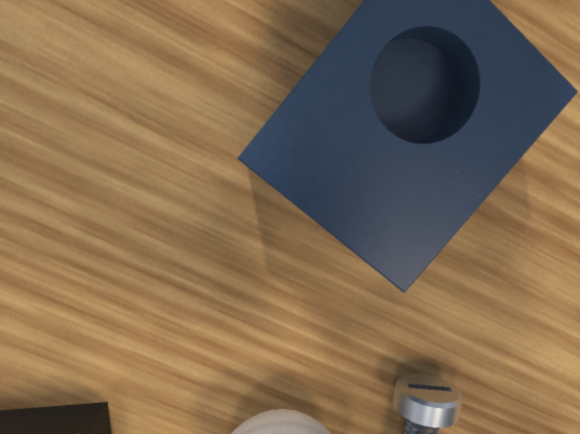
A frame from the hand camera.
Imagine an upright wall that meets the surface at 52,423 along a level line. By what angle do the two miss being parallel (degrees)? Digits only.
0
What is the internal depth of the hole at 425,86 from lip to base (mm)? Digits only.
17
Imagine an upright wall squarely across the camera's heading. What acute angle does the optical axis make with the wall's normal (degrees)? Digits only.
80
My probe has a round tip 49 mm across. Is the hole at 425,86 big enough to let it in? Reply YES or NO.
NO
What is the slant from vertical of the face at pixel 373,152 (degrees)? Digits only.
90
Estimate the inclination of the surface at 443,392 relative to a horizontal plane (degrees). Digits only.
85
